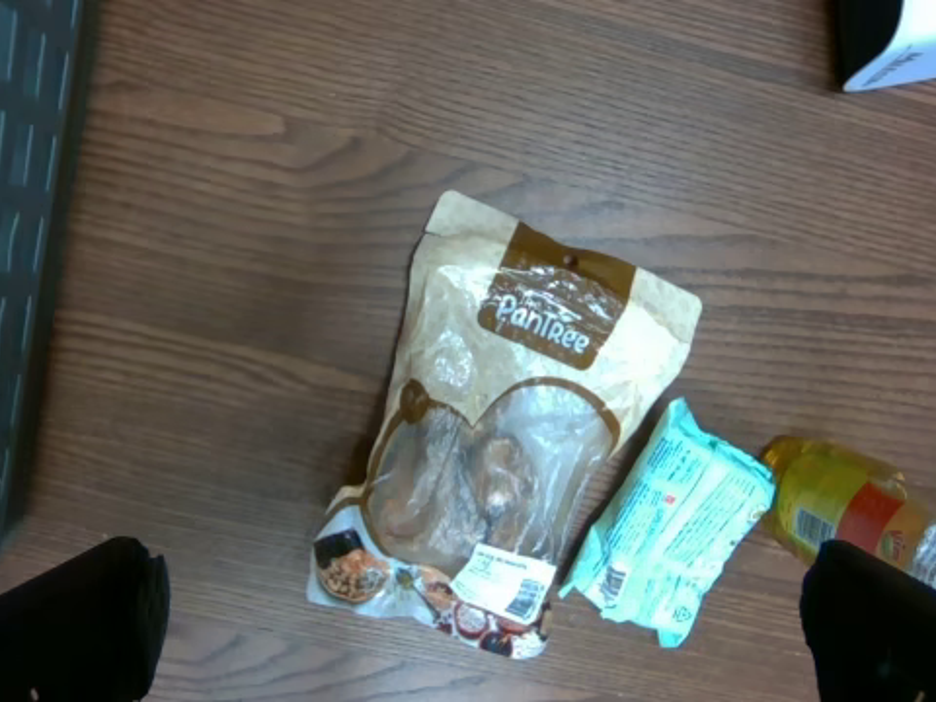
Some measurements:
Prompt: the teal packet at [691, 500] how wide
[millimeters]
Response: 71

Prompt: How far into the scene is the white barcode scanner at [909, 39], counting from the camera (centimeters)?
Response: 29.3

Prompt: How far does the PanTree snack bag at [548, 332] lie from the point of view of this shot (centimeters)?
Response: 33.2

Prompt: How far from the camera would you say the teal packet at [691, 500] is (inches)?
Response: 13.2

